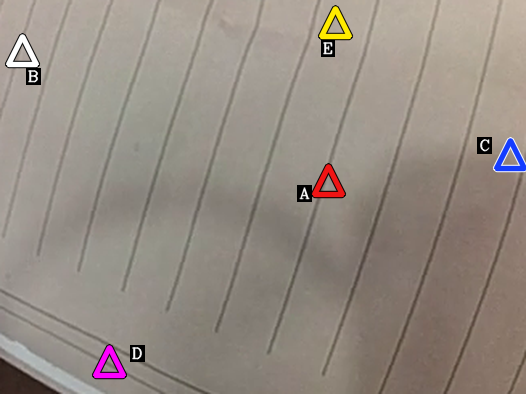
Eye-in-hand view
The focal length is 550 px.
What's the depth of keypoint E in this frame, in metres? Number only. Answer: 0.111
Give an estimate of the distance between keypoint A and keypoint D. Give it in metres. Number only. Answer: 0.064
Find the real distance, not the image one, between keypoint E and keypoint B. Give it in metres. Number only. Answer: 0.084
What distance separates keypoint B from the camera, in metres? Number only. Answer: 0.135
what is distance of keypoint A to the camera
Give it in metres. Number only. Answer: 0.108
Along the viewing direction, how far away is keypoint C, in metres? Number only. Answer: 0.098
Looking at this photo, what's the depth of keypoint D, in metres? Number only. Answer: 0.118
